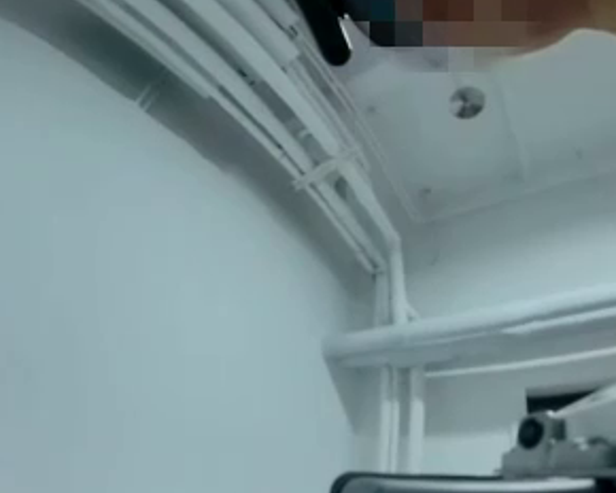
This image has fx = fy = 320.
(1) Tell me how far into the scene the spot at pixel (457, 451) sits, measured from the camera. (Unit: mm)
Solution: It's roughly 1693 mm from the lens.
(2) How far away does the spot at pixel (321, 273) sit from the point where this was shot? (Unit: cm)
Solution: Roughly 231.3 cm.
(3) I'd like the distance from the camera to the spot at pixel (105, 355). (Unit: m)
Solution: Somewhere near 0.876 m.
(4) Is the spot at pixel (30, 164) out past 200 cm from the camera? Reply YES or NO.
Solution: NO
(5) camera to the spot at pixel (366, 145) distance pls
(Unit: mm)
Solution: About 2170 mm.
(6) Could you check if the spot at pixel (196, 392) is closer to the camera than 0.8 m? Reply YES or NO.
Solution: NO
